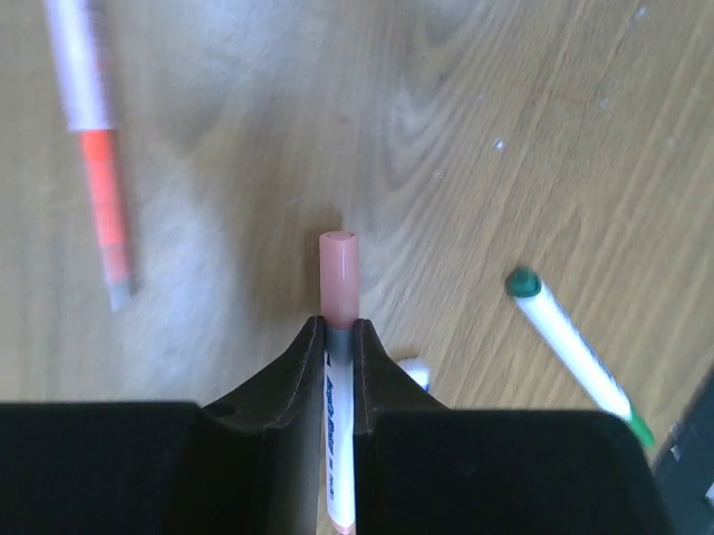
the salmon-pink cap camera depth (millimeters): 141
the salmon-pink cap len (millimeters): 32
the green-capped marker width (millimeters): 14
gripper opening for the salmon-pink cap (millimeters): 13
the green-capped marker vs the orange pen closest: orange pen
